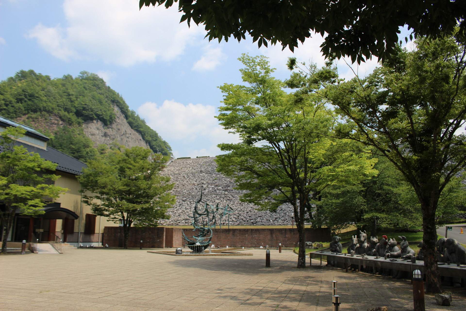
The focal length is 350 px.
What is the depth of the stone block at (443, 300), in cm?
744.5
